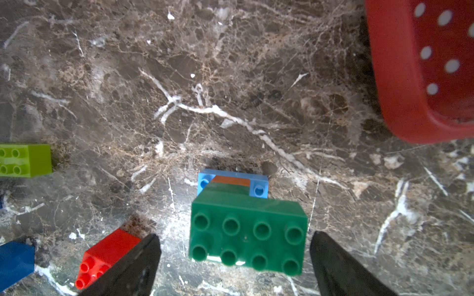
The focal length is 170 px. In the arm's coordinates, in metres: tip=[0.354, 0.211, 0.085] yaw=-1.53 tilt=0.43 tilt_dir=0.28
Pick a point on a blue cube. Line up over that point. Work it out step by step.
Blue cube: at (259, 180)
Going straight down, the gripper lands at: (237, 241)
Error right in the picture ≈ 0.014 m
Error up in the picture ≈ 0.019 m
Picture right, in the arm's axes = (cos(yaw), sin(yaw)) = (cos(-1.53), sin(-1.53)) = (0.041, -0.999)
Picture up, in the arm's axes = (-sin(yaw), cos(yaw)) = (0.999, 0.041)
Move = error right * picture right + error up * picture up = 0.014 * (0.041, -0.999) + 0.019 * (0.999, 0.041) = (0.020, -0.013) m
Target = tip + move = (0.354, 0.211) + (0.020, -0.013) = (0.374, 0.198) m
Length of the move = sqrt(0.020^2 + (-0.013)^2) = 0.024 m
Lined up before moving (within 0.02 m)? 0.024 >= 0.02, so no
